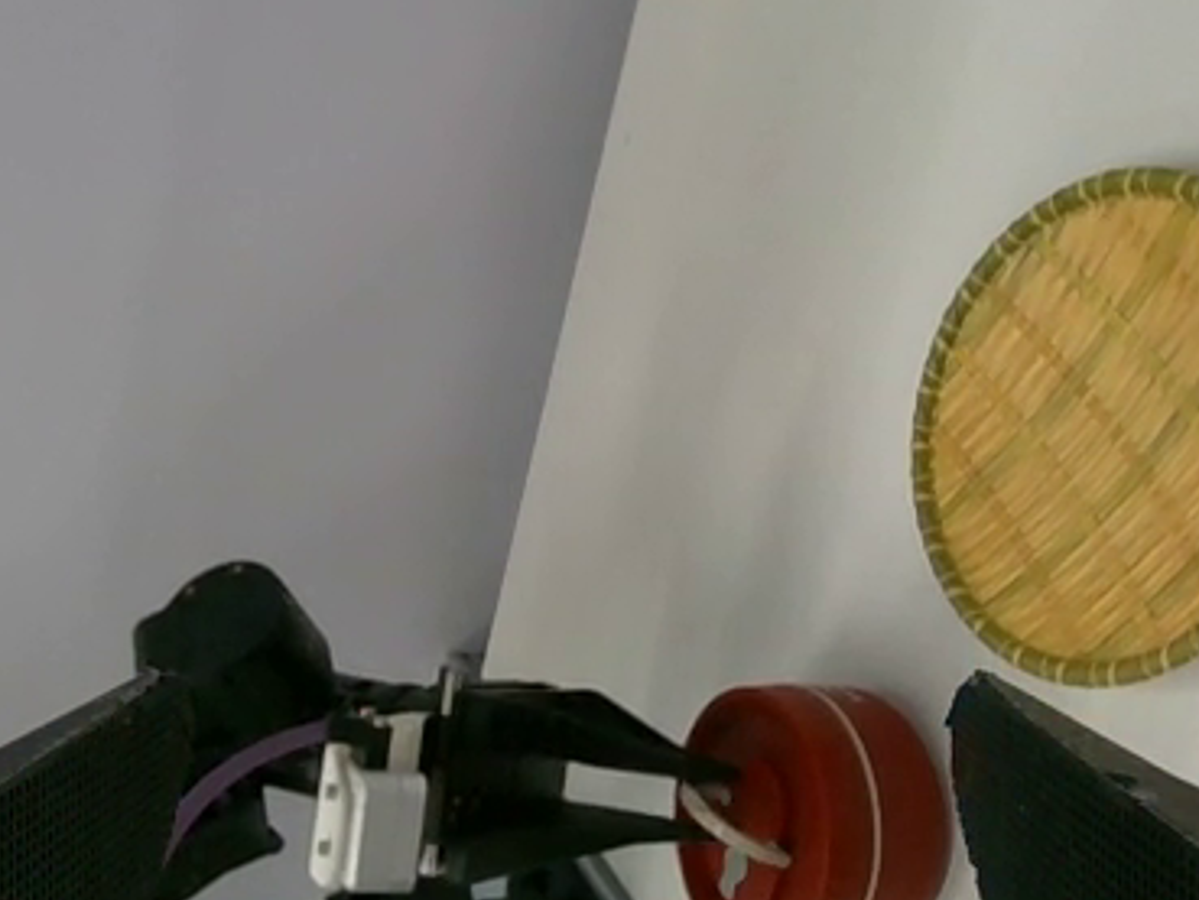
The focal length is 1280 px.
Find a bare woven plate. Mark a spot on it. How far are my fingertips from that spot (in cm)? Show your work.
Where the fingertips would meet: at (559, 691), depth ≈ 14.9 cm
Bare woven plate: at (1129, 378), depth ≈ 44.1 cm
Ahead = object depth − fingertip depth = 44.1 − 14.9 = 29.2 cm
Right of the fingertips ≈ 19.1 cm
Down from the fingertips ≈ -6.9 cm
Total distance = √(ahead² + right² + down²) = √(29.2² + 19.1² + (-6.9)²) = 35.6 cm
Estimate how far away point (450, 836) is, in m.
0.484
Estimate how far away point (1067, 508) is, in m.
0.461
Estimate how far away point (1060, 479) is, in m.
0.465
